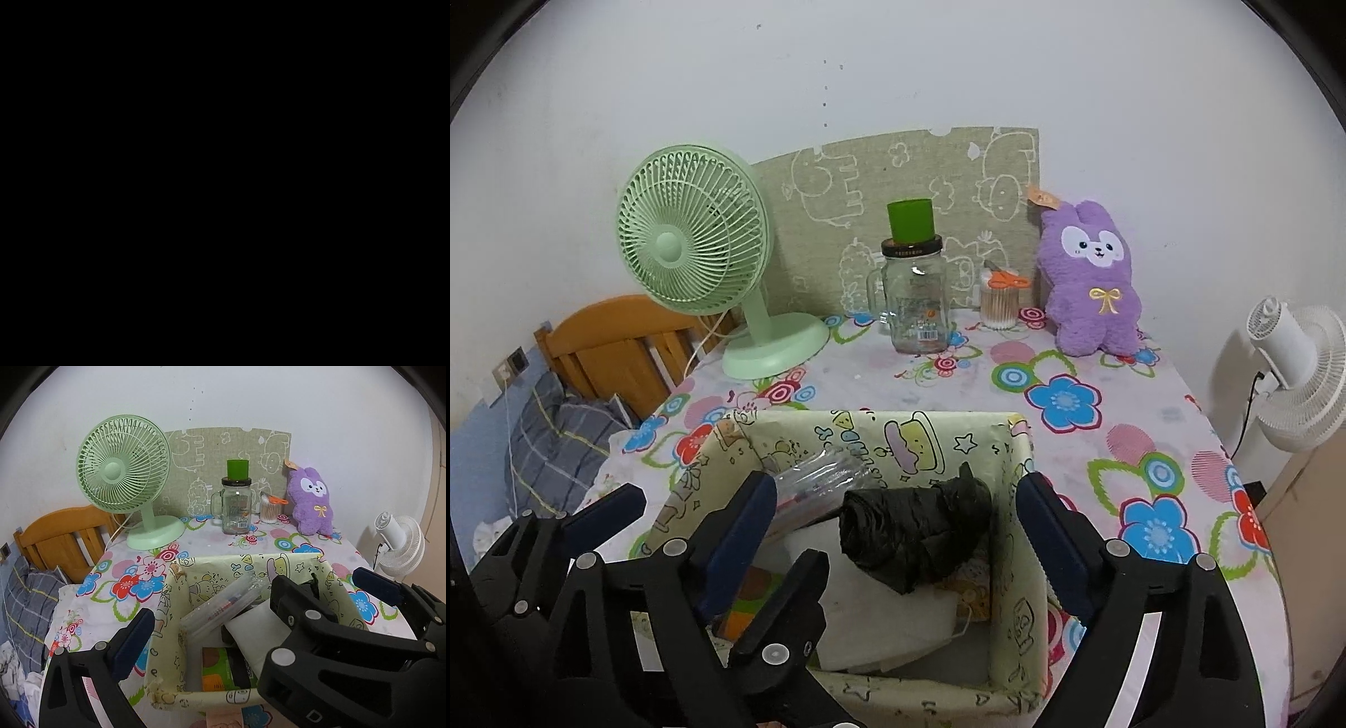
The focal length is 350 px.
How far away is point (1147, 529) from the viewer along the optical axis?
193mm

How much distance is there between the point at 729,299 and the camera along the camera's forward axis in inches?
14.57

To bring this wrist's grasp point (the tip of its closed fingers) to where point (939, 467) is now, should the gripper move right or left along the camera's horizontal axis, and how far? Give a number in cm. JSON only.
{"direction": "right", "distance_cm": 2.6}

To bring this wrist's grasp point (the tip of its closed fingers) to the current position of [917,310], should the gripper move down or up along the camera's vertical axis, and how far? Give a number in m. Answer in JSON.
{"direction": "up", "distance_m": 0.122}

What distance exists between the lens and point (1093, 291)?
0.35 m

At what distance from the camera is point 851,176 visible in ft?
1.44

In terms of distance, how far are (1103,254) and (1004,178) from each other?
0.17 metres

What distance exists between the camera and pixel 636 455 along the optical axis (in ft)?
1.11

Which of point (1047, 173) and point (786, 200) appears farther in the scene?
point (786, 200)

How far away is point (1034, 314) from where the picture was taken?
0.49 metres

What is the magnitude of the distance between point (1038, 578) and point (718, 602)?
10.7 centimetres

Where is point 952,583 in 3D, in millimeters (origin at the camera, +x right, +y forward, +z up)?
(32, 166, -110)

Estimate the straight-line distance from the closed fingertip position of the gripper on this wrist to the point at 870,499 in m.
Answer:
0.03

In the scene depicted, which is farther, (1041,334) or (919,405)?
(1041,334)

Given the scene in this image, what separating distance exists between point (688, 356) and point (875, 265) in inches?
18.19

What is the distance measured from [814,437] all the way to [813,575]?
0.12 metres

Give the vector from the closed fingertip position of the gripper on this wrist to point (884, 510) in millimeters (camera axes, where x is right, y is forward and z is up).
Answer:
(-6, 14, -19)

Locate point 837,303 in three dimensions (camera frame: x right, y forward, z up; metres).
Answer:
(-0.097, 0.568, 0.138)

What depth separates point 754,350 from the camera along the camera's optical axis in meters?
0.47

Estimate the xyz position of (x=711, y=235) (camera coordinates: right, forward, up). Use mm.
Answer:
(-189, 294, 154)

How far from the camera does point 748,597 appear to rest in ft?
0.54

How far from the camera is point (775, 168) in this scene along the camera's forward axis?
43.7 centimetres

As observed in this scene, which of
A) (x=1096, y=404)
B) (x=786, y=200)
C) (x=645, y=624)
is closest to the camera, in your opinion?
(x=645, y=624)

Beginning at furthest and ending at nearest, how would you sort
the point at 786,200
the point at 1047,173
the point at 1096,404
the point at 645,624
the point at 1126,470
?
the point at 786,200 → the point at 1047,173 → the point at 1096,404 → the point at 1126,470 → the point at 645,624

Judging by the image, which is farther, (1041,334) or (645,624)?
(1041,334)

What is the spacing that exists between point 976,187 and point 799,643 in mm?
515

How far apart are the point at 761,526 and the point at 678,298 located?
35.9cm
